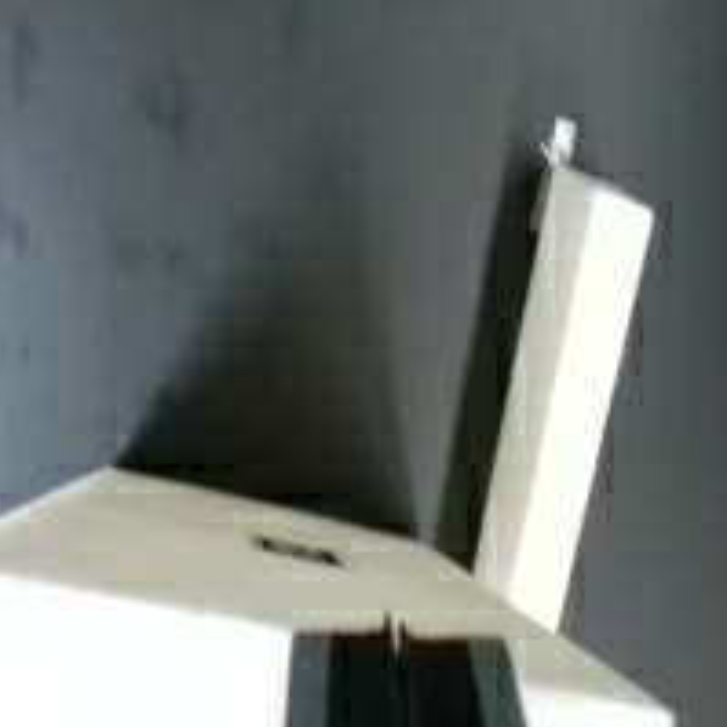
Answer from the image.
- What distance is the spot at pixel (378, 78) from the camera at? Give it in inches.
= 7.6
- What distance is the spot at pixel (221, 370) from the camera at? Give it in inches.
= 8.1
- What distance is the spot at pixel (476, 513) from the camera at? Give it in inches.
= 9.2
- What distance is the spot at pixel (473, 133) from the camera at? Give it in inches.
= 8.0
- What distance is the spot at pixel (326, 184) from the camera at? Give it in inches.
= 7.8
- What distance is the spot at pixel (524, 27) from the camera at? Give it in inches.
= 7.8
